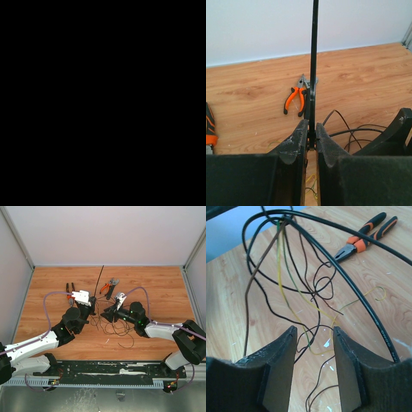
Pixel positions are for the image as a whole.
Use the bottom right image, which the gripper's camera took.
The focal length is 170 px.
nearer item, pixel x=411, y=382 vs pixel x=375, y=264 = pixel x=411, y=382
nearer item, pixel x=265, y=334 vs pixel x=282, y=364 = pixel x=282, y=364
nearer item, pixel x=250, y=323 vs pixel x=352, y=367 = pixel x=352, y=367
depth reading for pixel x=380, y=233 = 377 mm
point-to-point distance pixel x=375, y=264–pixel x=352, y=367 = 334 mm
